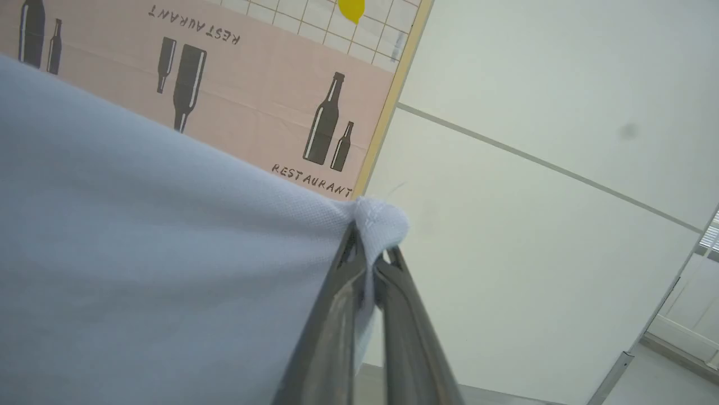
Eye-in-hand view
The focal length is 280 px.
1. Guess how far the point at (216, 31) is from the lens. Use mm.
Estimated at 518 millimeters.
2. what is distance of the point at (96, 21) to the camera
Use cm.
Its depth is about 49.5 centimeters.
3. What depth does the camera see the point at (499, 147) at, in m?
The point at (499, 147) sits about 0.749 meters away.
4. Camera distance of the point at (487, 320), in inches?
It's about 35.0 inches away.
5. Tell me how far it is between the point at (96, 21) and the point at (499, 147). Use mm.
Estimated: 930 millimeters.
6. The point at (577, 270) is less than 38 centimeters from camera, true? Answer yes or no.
No
